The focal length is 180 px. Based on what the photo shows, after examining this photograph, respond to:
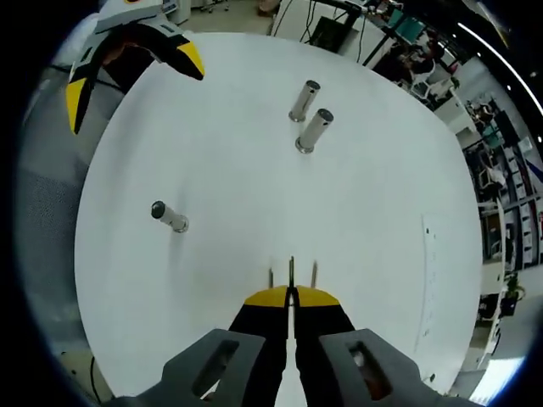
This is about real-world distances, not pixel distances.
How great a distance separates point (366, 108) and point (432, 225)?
27.1 centimetres

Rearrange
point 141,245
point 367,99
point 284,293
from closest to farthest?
point 284,293 → point 141,245 → point 367,99

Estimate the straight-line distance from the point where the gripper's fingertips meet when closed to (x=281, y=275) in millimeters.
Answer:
52

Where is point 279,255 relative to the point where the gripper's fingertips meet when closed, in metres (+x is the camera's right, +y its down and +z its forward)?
(-0.007, -0.012, 0.056)

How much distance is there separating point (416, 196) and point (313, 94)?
25.3 centimetres

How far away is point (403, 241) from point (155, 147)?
0.373 metres

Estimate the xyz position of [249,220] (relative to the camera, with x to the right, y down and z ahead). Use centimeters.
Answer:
(-3.5, 1.3, 18.2)

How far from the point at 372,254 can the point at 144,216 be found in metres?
0.278

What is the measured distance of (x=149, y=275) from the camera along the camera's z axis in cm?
13.9

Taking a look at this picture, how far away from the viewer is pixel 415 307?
21.1 centimetres

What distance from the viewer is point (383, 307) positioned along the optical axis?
7.72 inches

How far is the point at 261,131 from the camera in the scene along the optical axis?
0.214 meters

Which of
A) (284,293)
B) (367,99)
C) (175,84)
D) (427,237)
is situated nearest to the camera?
(284,293)

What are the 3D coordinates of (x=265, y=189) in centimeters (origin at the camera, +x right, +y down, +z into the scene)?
(-1.8, -2.0, 19.6)

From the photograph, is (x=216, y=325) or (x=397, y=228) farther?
(x=397, y=228)

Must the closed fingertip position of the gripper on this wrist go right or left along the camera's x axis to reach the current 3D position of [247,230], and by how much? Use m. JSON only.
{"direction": "left", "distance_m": 0.040}

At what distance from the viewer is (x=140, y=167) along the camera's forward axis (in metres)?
0.162

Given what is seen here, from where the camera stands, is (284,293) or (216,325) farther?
(216,325)

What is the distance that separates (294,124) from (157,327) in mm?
307

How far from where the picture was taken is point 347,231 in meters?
0.209

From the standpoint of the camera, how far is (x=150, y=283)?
13.7 cm

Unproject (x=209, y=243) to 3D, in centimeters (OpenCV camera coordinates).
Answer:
(-7.2, 3.6, 16.6)

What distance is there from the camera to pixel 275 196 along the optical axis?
19.6 centimetres

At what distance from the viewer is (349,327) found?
0.060 meters

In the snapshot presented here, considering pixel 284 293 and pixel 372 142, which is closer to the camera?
pixel 284 293

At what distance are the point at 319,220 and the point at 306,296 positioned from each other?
11.9cm

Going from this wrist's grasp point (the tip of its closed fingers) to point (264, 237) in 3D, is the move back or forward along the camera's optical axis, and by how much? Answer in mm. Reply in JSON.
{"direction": "forward", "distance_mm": 57}
